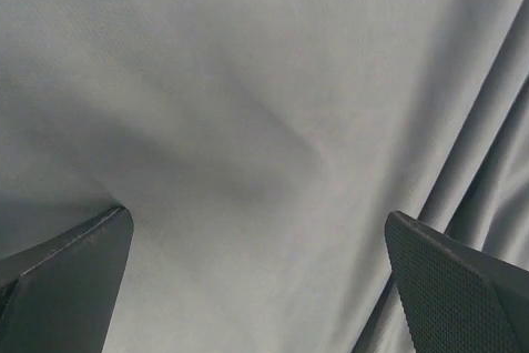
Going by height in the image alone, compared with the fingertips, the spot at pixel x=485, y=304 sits lower.
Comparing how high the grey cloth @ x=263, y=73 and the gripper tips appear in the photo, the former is higher.
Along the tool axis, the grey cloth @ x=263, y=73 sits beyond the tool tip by 1.3 in.
